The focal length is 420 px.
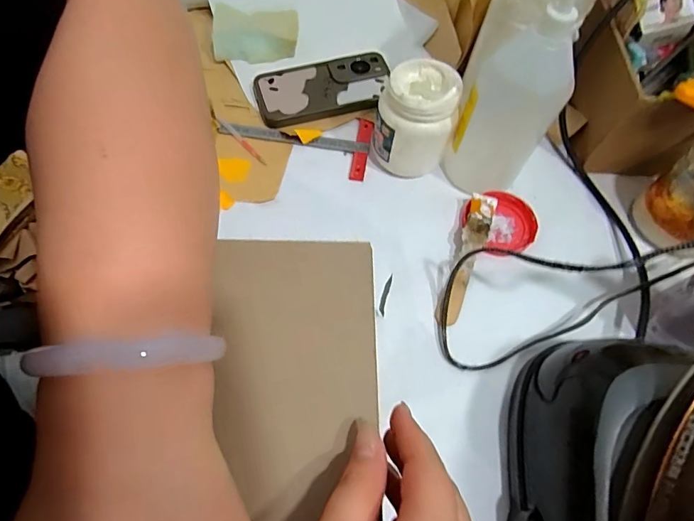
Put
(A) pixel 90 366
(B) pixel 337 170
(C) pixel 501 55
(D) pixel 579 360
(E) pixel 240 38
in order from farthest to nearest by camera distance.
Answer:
(E) pixel 240 38 > (B) pixel 337 170 > (C) pixel 501 55 > (D) pixel 579 360 > (A) pixel 90 366

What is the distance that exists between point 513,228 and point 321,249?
246 millimetres

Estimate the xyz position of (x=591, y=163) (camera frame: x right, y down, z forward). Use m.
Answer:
(0.258, -0.102, 0.464)

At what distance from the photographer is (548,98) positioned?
0.364 meters

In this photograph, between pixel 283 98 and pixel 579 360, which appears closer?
pixel 579 360

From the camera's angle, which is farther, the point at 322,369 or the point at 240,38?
the point at 240,38

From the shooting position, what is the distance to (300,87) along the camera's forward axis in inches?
19.70

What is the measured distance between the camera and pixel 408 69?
1.342 ft

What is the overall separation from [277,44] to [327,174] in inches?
7.42

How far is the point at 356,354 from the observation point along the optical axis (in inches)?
9.76

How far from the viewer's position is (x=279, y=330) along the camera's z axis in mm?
249

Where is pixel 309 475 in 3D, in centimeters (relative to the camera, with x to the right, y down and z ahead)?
(-2.0, 11.1, 21.3)

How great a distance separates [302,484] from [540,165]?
0.406 m

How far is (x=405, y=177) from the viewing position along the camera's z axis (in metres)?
0.457

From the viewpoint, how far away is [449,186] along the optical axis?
0.451 meters

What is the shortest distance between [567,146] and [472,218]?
16.4cm

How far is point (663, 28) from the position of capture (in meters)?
0.449

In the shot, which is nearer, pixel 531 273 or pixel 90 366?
pixel 90 366

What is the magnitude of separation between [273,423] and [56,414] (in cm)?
10.3

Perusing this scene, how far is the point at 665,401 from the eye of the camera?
0.836 ft

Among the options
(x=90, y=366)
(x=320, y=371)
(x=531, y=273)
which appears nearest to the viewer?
(x=90, y=366)

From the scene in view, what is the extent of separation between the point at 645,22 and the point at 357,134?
0.306 m

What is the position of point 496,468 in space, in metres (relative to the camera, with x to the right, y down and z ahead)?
(0.115, 0.160, 0.326)
